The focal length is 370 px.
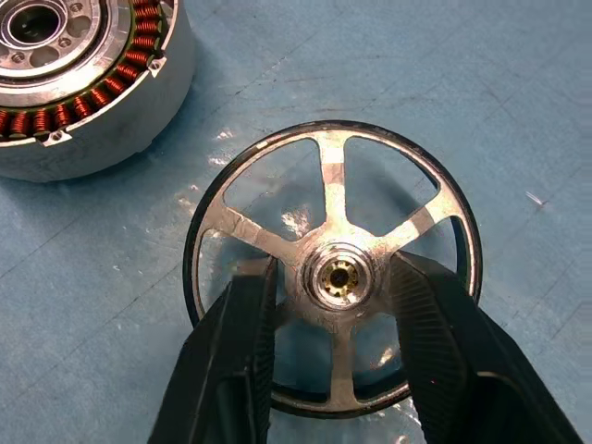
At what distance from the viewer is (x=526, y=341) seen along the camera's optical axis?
130 mm

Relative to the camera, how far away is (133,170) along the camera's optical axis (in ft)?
0.46

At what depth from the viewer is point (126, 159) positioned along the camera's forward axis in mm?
141

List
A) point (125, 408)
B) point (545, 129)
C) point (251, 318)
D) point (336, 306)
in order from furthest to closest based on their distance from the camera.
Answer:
point (545, 129) > point (125, 408) > point (336, 306) > point (251, 318)

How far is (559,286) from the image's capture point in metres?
0.14

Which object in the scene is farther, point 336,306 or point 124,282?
point 124,282

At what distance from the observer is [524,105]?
0.15m

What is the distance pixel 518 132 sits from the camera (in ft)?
0.50

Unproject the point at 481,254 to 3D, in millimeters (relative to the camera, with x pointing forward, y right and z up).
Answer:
(101, 52, -9)

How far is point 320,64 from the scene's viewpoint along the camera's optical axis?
0.16 metres

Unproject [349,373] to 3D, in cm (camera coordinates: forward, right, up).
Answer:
(9.6, 1.5, -4.0)

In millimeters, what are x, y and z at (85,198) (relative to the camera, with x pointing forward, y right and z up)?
(137, -78, 9)

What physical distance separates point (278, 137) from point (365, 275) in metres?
0.04

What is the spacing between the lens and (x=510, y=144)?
0.494 feet

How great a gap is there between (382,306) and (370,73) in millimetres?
106

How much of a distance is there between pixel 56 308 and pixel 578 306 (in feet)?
0.62

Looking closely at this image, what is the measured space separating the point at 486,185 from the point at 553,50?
0.08 metres

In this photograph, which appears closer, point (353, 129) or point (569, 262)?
point (353, 129)

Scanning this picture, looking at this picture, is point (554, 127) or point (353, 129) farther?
point (554, 127)

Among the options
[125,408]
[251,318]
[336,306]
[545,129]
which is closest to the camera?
[251,318]

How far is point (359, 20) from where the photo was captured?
0.16 m

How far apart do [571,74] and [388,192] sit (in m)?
0.10

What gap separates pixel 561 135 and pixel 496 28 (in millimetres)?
57
